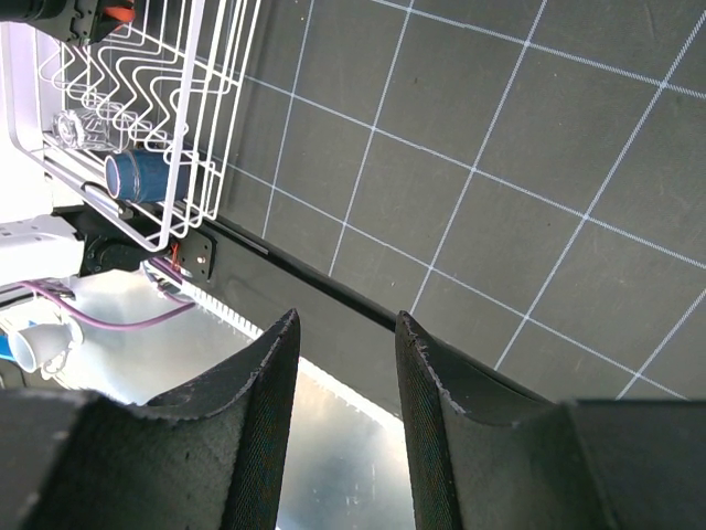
i need the depth for pixel 425,144
Answer: Approx. 41.4 centimeters
In terms of depth, which comes first from the camera: pixel 104,301 or pixel 688,198?
Answer: Pixel 688,198
Could you estimate how far pixel 640,31 is from the camera?
Answer: Approx. 31.1 centimeters
Give me the depth of pixel 78,91.
Answer: Approx. 64.0 centimeters
I wonder if pixel 612,152 is further away from the camera than pixel 253,511.
Answer: Yes
